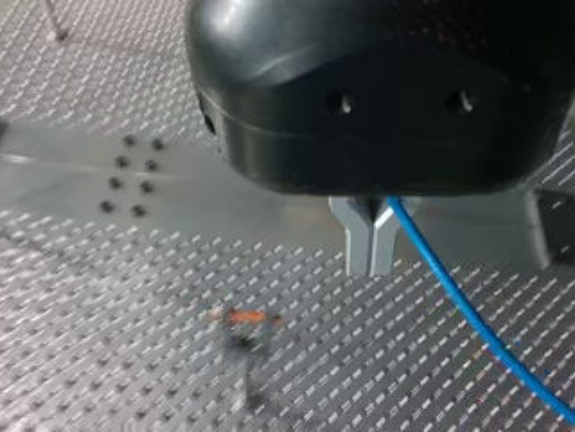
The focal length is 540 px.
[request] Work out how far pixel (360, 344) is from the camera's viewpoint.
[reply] 0.482 m
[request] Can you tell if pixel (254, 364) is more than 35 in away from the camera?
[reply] no
